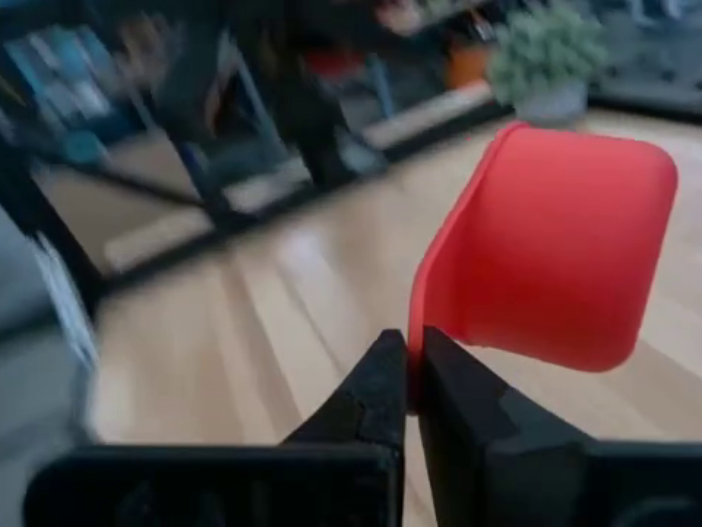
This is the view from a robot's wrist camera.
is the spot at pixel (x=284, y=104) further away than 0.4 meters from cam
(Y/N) Y
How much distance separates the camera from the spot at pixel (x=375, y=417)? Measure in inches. Approximately 2.5 inches
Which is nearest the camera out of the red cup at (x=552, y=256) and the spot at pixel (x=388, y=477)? The spot at pixel (x=388, y=477)
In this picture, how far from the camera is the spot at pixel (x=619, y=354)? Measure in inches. Approximately 5.0 inches
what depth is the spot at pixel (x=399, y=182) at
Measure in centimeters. Approximately 65.3 centimeters
